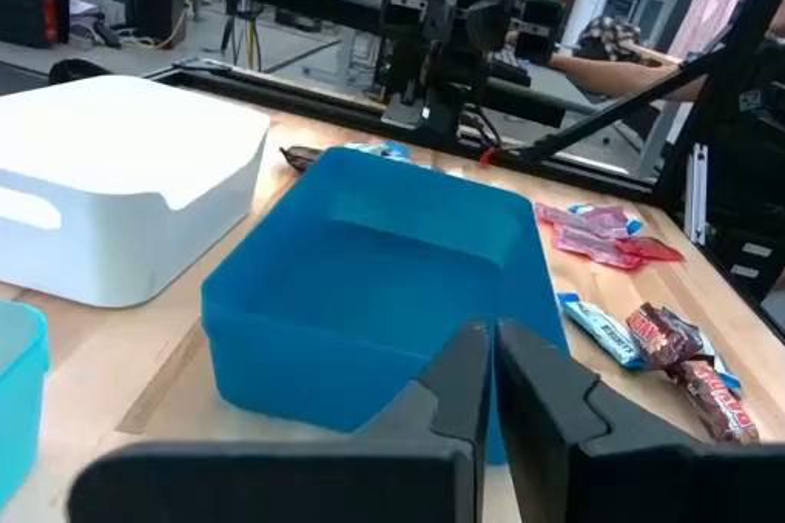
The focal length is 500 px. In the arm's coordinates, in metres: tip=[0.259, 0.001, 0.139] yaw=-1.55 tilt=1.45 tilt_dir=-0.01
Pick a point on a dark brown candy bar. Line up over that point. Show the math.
Dark brown candy bar: pixel (728, 423)
Where the gripper would land: below the image
Offset right in the image ≈ 0.208 m
Offset up in the image ≈ 0.144 m
Image right, in the arm's axes = (cos(yaw), sin(yaw)) = (cos(-1.55), sin(-1.55)) = (0.021, -1.000)
Image up, in the arm's axes = (-sin(yaw), cos(yaw)) = (1.000, 0.021)
Move = offset right × image right + offset up × image up = 0.208 × (0.021, -1.000) + 0.144 × (1.000, 0.021) = (0.148, -0.205) m
Target = tip + move = (0.259, 0.001) + (0.148, -0.205) = (0.407, -0.204) m
Distance to move = √(0.148² + (-0.205)²) = 0.253 m
Lined up to begin with (within 0.02 m)? 0.253 ≥ 0.02, so no
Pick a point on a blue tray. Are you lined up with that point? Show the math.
Blue tray: pixel (392, 250)
Where the gripper would land: below the image
Offset right in the image ≈ -0.023 m
Offset up in the image ≈ 0.300 m
Image right, in the arm's axes = (cos(yaw), sin(yaw)) = (cos(-1.55), sin(-1.55)) = (0.021, -1.000)
Image up, in the arm's axes = (-sin(yaw), cos(yaw)) = (1.000, 0.021)
Move = offset right × image right + offset up × image up = -0.023 × (0.021, -1.000) + 0.300 × (1.000, 0.021) = (0.300, 0.029) m
Target = tip + move = (0.259, 0.001) + (0.300, 0.029) = (0.559, 0.030) m
Distance to move = √(0.300² + 0.029²) = 0.301 m
Lined up (within 0.02 m)? 0.301 ≥ 0.02, so no
